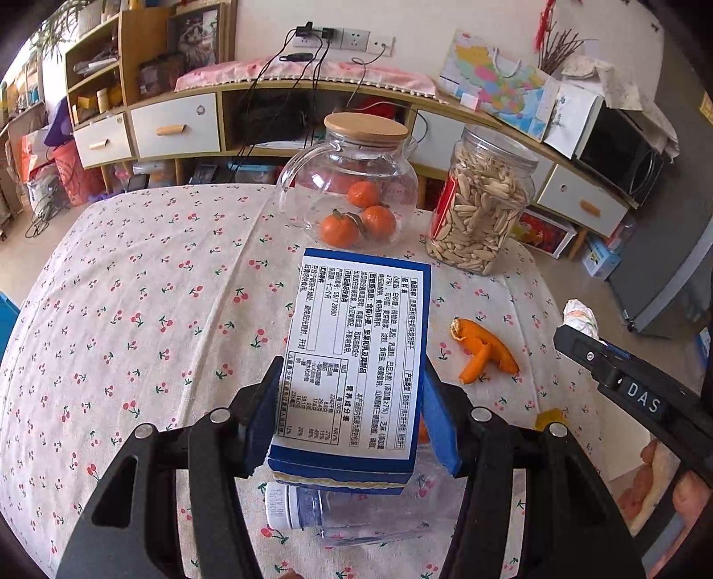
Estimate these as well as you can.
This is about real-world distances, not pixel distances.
the spot at (308, 149)–the spot at (438, 473) distance: 28 cm
the spot at (432, 513) observed depth: 14 cm
lens-to-spot at (308, 149) distance: 21 cm
depth reading for the spot at (438, 473): 16 cm
far object the spot at (370, 139) vs the spot at (173, 445): the spot at (370, 139)
